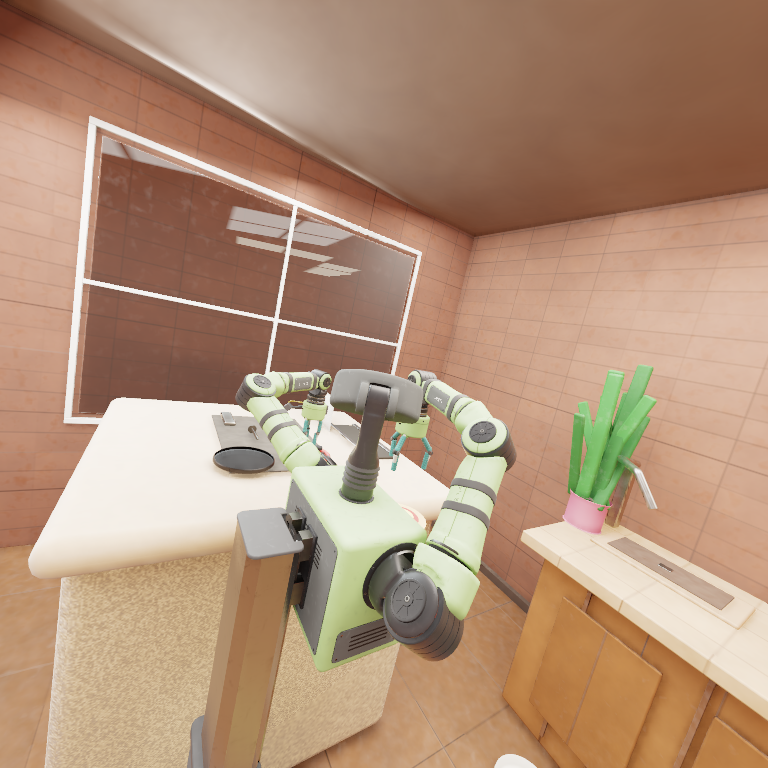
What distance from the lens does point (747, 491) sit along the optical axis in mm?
1601

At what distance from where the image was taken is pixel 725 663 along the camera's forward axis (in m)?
1.07

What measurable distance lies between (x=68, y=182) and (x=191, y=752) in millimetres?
2452

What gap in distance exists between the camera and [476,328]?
3.11 metres

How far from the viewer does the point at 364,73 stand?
1.49m

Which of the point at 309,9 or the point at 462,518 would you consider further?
the point at 309,9

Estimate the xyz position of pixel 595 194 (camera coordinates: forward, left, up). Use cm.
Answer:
(204.7, -127.6, 114.4)

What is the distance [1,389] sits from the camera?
183.0 cm

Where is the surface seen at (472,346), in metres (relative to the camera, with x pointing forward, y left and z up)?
(3.127, -0.816, 0.346)

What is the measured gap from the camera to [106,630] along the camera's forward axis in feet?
2.73

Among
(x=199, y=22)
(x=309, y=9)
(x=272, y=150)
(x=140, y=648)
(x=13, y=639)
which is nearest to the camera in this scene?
(x=140, y=648)

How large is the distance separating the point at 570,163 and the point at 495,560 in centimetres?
272.4

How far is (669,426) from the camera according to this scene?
1869mm

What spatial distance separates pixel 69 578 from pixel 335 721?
118.6 cm

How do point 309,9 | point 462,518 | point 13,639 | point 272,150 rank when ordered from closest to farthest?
1. point 462,518
2. point 309,9
3. point 13,639
4. point 272,150

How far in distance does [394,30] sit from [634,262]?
181.5 centimetres

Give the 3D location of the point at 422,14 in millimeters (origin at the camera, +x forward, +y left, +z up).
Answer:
(1163, -132, 1267)

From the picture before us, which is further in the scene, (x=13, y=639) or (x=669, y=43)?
(x=13, y=639)

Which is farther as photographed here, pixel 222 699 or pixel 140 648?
pixel 140 648

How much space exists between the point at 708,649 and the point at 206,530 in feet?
5.29

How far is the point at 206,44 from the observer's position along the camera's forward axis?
1.53 meters

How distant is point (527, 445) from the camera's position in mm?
2565

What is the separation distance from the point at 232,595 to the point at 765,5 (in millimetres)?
1921
